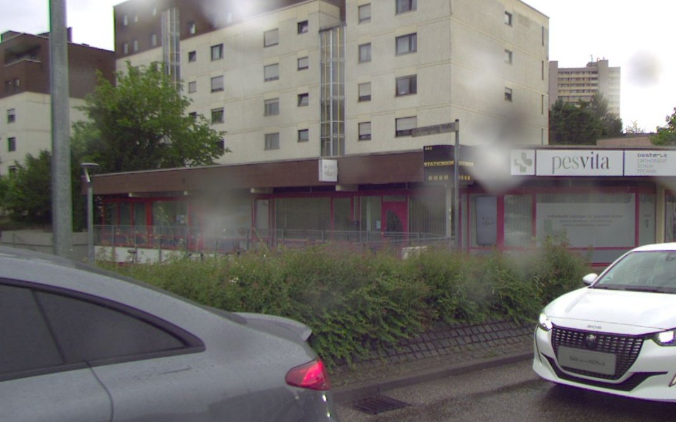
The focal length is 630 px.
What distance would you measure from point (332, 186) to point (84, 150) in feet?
65.5

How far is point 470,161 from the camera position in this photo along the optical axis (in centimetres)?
1679

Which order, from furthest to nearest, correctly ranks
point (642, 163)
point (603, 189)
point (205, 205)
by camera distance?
1. point (205, 205)
2. point (603, 189)
3. point (642, 163)

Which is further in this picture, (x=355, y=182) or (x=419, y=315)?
(x=355, y=182)

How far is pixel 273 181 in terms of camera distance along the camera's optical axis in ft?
89.1

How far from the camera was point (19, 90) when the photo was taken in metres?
62.0

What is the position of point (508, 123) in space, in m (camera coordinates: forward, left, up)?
(46.25, -12.78, 6.32)

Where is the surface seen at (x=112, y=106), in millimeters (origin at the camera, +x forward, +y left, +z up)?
(39246, 13661, 6074)

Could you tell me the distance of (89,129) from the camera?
1576 inches

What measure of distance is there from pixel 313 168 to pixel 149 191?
14.1 meters

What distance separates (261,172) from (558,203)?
41.9ft

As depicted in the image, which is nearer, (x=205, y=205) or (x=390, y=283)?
(x=390, y=283)

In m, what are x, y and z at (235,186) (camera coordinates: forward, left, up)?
(30.50, 4.89, 1.10)

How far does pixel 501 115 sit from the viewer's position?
45.3 m

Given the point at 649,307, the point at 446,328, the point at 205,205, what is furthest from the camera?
the point at 205,205

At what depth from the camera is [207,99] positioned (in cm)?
5743

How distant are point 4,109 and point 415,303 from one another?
222 ft

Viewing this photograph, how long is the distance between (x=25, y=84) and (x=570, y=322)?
215ft

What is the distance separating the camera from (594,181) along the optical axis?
21.3 m

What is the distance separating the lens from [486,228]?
22001mm

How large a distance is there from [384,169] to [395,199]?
4.37 meters

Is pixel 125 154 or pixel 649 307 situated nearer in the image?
pixel 649 307

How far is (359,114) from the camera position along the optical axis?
45.5m
